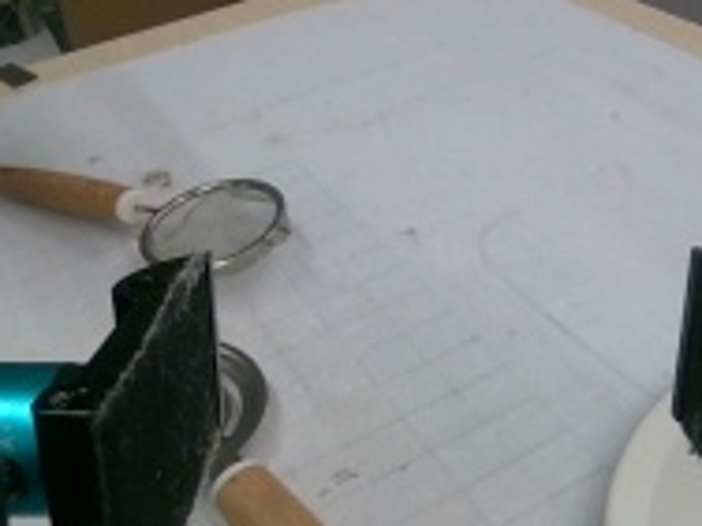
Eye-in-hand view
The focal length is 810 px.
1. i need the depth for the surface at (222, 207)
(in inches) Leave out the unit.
16.3
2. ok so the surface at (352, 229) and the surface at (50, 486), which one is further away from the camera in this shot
surface at (352, 229)
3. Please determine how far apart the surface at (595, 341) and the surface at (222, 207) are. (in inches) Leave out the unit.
7.7
